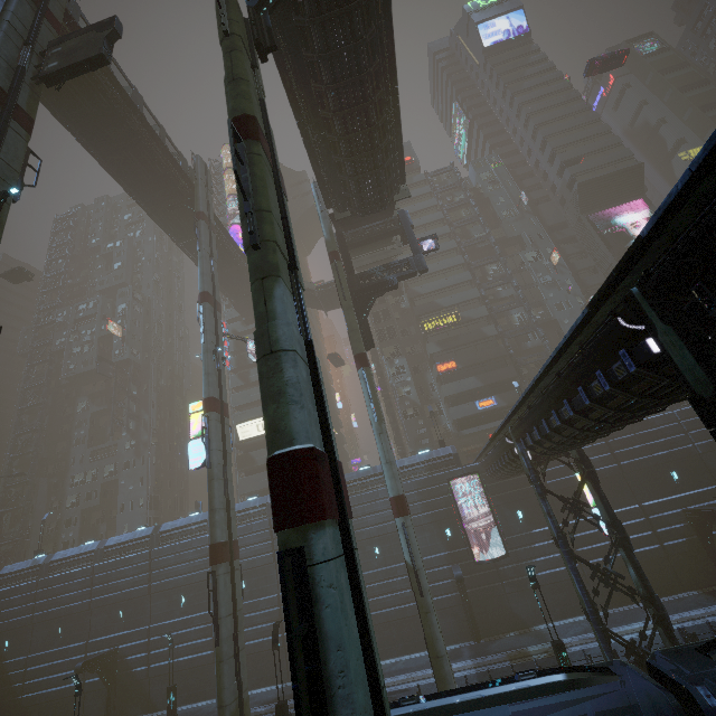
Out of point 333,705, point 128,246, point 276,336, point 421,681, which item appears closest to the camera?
point 333,705

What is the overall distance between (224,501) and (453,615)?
65.1 ft

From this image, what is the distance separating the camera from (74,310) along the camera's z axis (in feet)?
212

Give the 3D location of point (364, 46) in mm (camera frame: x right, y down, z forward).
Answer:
(278, -14088, 16188)

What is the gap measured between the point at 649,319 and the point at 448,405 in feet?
132

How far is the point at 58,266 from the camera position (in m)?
74.9

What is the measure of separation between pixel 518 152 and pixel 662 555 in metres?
63.4

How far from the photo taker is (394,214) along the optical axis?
31469mm

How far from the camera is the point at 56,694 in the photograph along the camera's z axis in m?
30.4

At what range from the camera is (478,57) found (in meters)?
68.1

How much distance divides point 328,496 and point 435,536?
28.1 meters

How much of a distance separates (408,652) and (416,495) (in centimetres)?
1124

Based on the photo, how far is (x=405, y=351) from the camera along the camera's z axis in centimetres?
5044

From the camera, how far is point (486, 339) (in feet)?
151

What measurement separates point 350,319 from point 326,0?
15.6m

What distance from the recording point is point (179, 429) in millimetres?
63281

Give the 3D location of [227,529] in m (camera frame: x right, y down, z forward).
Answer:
(-7.83, 10.31, 21.50)

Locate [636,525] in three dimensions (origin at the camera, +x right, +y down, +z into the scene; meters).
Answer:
(21.26, 12.79, 27.38)

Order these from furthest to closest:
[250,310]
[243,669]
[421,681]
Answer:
[250,310]
[421,681]
[243,669]

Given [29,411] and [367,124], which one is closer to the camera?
[367,124]

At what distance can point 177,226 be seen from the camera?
3744 cm

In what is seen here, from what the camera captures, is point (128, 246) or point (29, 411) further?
point (128, 246)

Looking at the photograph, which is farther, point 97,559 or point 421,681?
point 97,559
